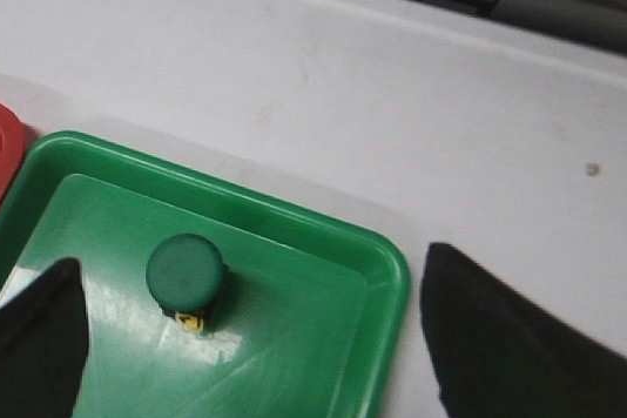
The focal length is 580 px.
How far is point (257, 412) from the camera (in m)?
0.33
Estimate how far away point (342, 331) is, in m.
0.34
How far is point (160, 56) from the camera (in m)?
0.42
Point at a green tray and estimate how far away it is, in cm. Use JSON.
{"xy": [294, 356], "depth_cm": 34.0}
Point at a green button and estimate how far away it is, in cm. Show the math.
Location: (184, 267)
Opposite edges: (148, 285), (222, 260)
Span in the image = sqrt((222 - 148)^2 + (285 - 260)^2) = 78 px
True span ≈ 3.7 cm
Depth = focal length * true span / span in the image = 580 * 3.7 / 78 = 27.5 cm
